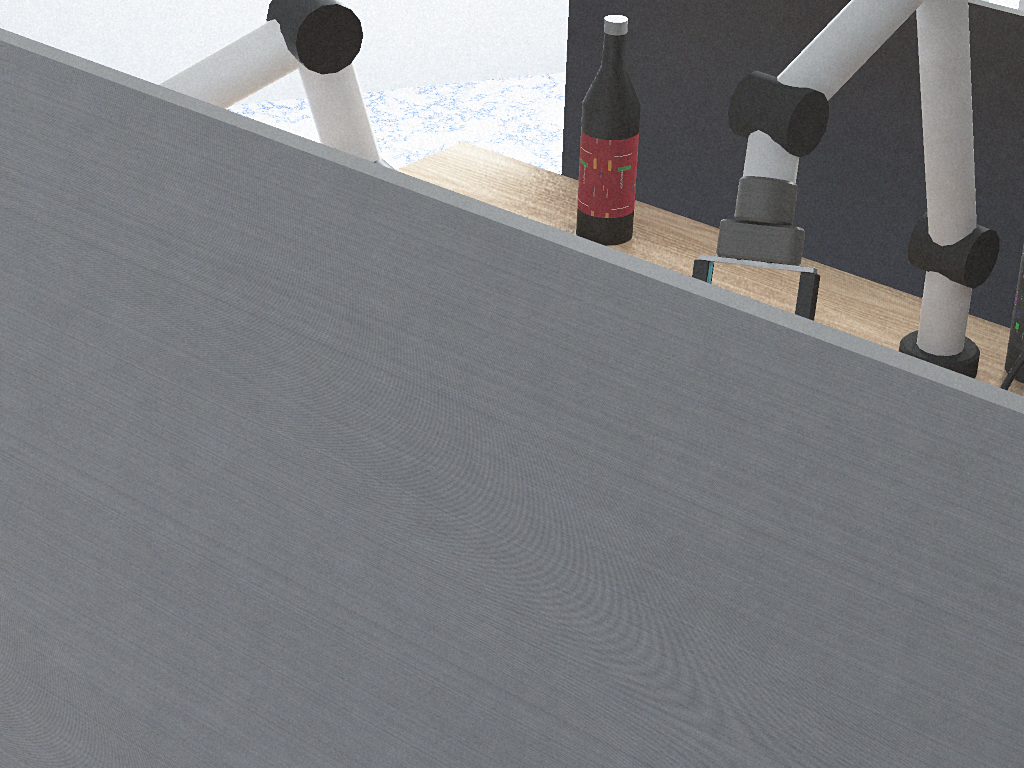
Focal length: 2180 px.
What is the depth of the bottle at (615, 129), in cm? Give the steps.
Actual span ≈ 7.4 cm
Endpoints: (581, 128), (638, 131)
Span in the image = √((638 - 581)² + (131 - 128)²) = 57 px
Distance = focal length × actual span / span in the image = 2180 × 7.4 / 57 = 283.0 cm
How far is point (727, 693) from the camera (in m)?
1.56
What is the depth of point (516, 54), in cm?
608.1
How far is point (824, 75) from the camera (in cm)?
225.6
